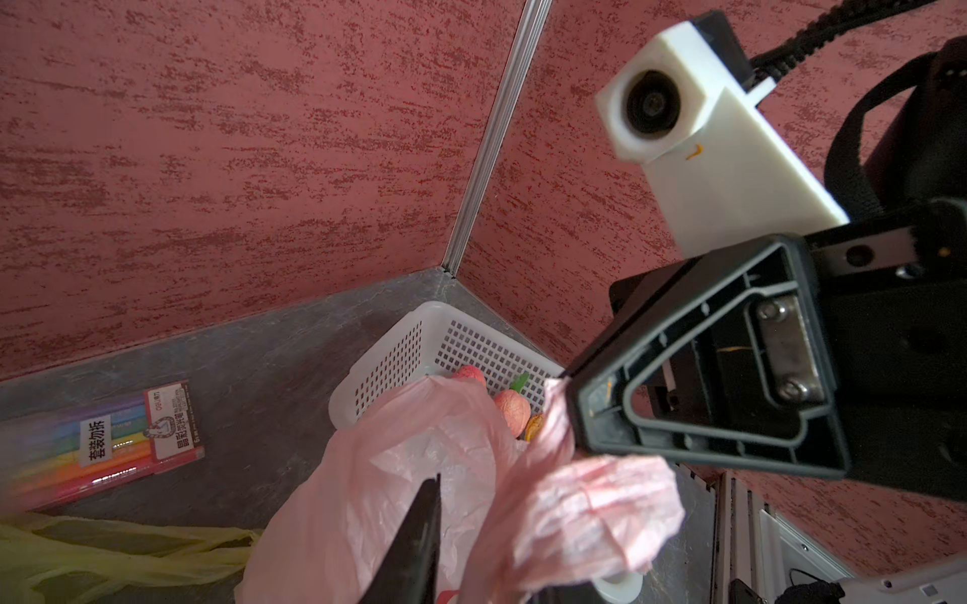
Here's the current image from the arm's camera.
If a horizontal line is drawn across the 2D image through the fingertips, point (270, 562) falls below it.
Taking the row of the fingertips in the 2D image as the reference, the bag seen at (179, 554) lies below it.
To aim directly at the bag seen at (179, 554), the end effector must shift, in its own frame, down.
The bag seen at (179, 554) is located 34.5 cm from the end effector's fingertips.
